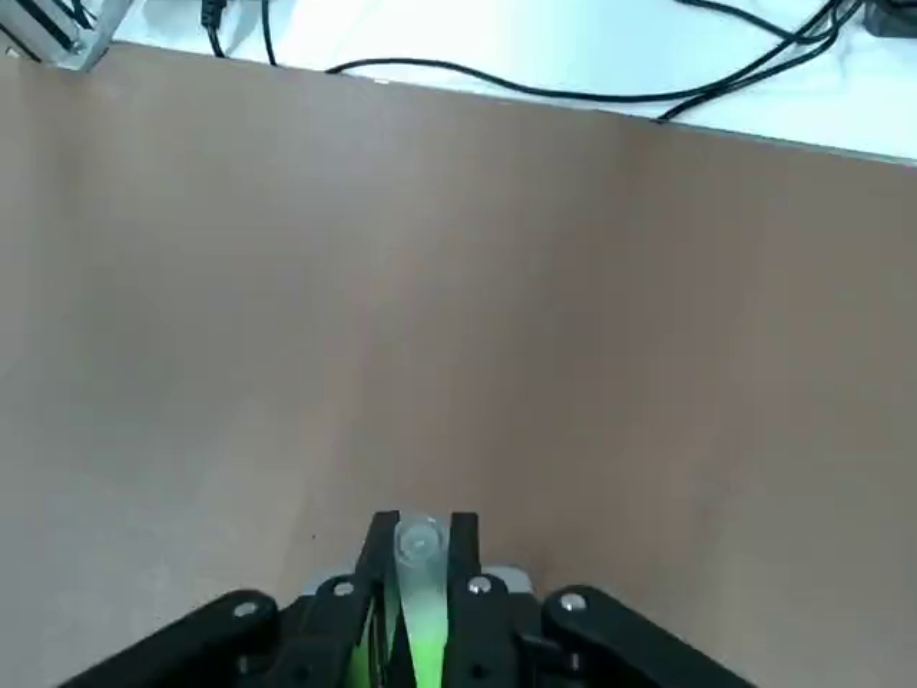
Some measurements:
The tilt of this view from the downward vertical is 21 deg.
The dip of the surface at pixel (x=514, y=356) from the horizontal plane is 0 deg.
